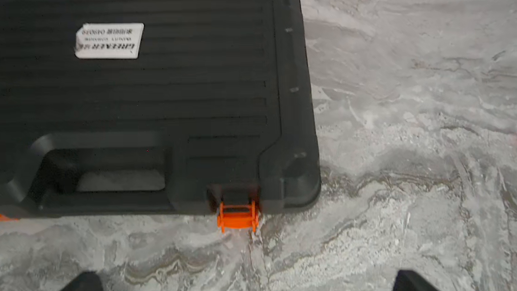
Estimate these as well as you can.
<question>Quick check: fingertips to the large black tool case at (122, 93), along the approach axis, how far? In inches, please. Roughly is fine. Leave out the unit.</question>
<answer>8</answer>
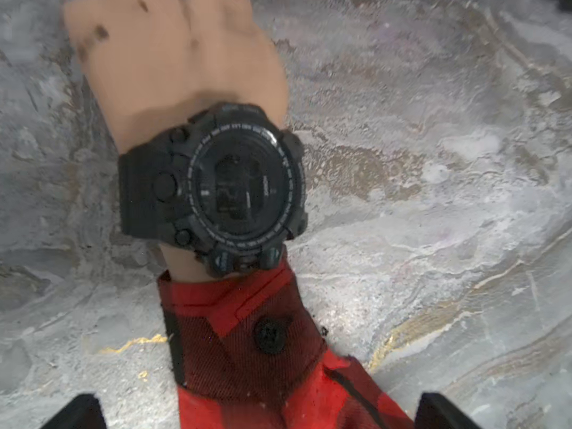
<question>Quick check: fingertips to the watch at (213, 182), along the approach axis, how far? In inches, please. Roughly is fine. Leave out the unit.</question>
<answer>2</answer>
